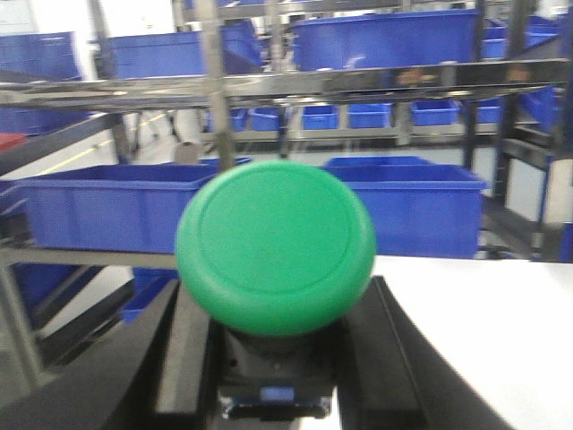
The green button has a width of 3.7 cm.
